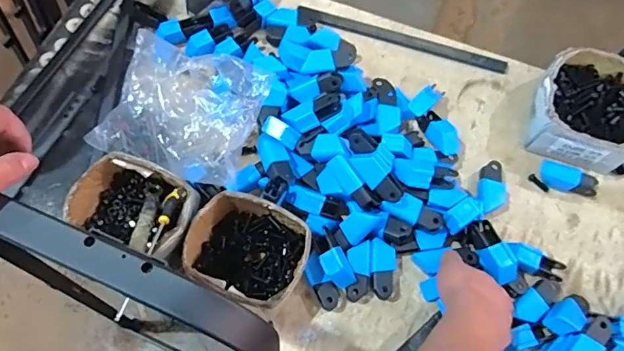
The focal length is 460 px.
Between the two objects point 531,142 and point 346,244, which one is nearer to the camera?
point 346,244

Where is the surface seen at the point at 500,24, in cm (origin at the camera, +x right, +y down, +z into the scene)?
(81.3, -65.3, 210.2)

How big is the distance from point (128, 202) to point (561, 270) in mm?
655

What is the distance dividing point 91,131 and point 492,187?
0.634m

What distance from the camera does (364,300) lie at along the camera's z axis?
661 mm

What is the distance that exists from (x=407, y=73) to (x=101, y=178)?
1.779 ft

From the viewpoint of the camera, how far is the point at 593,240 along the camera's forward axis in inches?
28.88

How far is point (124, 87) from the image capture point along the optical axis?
728mm

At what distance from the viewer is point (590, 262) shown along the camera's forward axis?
0.720m

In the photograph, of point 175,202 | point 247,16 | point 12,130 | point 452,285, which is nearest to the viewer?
point 12,130

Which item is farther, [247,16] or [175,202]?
[247,16]

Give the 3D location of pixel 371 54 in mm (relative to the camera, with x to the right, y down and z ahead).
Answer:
(104, -216, 846)

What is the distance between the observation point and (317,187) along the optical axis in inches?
27.53

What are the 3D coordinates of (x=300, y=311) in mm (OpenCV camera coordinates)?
(-17, 194, 644)

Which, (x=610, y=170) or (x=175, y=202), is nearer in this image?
(x=175, y=202)

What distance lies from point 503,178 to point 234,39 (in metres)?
0.495

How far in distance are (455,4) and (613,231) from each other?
156.8 cm

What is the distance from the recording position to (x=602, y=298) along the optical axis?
2.298ft

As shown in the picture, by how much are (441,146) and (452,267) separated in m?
0.228

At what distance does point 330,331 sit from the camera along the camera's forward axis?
25.02 inches

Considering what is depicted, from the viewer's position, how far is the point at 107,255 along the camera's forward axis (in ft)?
1.093

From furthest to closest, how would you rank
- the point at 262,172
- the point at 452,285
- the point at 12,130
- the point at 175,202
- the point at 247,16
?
the point at 247,16 → the point at 262,172 → the point at 175,202 → the point at 452,285 → the point at 12,130

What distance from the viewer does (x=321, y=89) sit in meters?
0.724
